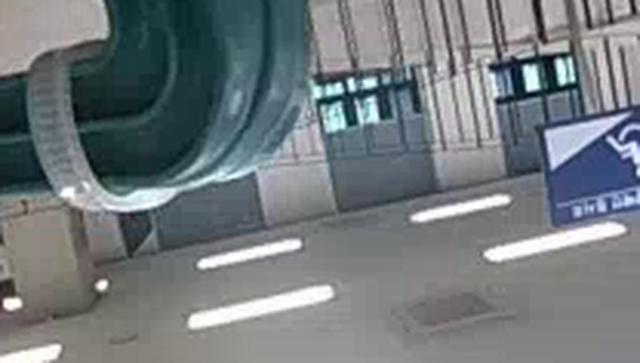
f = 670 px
Question: What is the true 3D distance from point (355, 296) to point (632, 272)?
Answer: 201cm

Question: Tell me the distance from the camera to point (518, 361).
Answer: 383cm

Question: does the camera sit more than 200cm from point (589, 167)
Answer yes or no.
Answer: Yes

Question: Tell me how far into the scene point (253, 346) sits, measured from the camera.
Answer: 492cm

Question: Depth estimate for point (395, 170), please.
Answer: 837cm

